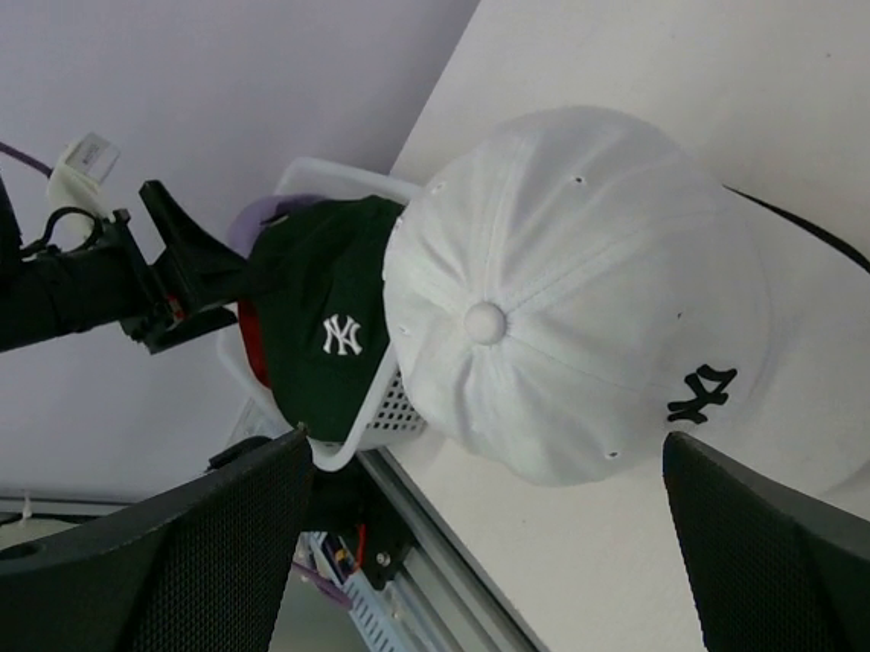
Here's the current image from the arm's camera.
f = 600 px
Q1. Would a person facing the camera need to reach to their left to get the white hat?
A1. yes

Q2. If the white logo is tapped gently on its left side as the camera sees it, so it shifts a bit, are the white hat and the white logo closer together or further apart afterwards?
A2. closer together

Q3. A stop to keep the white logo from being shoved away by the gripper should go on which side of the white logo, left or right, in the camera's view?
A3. left

